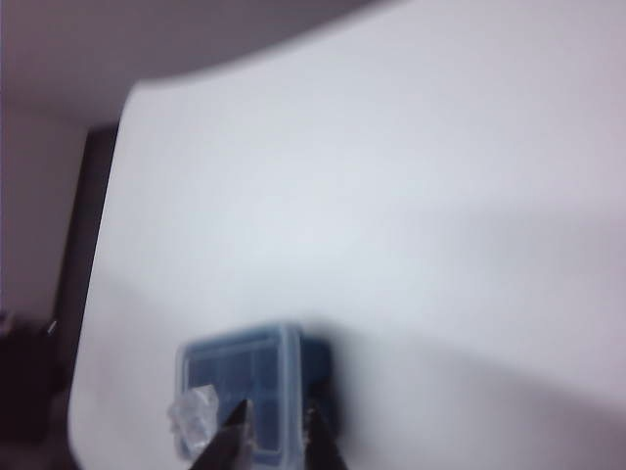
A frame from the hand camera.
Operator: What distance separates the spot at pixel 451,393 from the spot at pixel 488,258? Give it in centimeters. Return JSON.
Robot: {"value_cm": 5.7}
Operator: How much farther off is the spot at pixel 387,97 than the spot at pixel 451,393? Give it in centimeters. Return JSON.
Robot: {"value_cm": 5.9}
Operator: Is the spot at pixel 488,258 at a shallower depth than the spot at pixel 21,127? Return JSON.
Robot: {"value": true}
